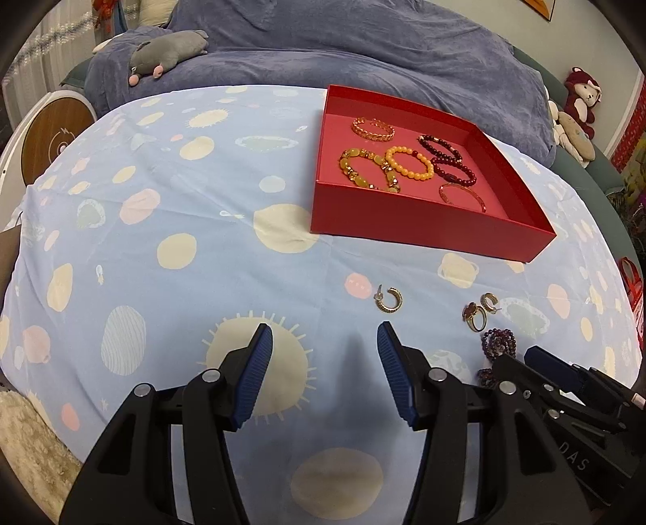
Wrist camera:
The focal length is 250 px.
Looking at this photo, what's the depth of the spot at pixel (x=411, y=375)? 7.9 cm or so.
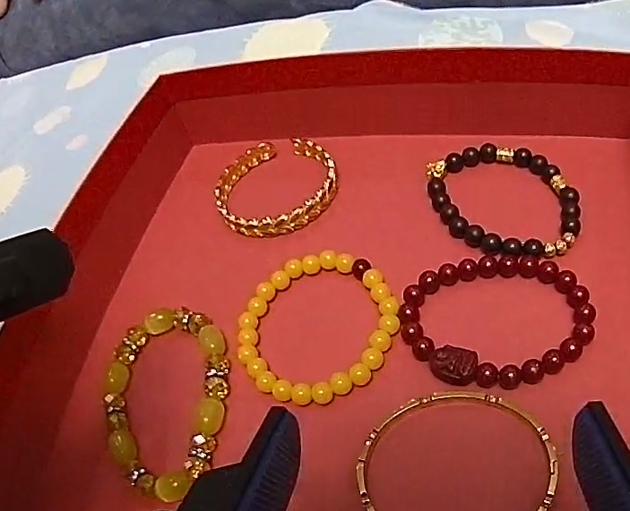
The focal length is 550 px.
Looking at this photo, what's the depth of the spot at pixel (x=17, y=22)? 92.9 cm or so.
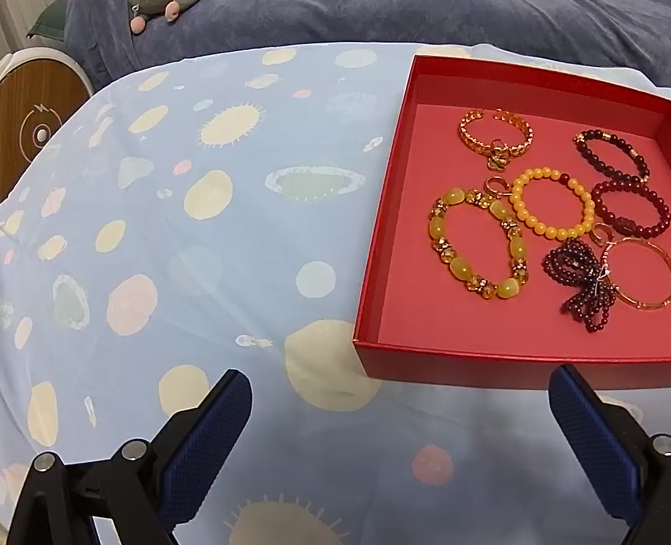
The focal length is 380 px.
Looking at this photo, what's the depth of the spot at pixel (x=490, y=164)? 24.1 cm or so.
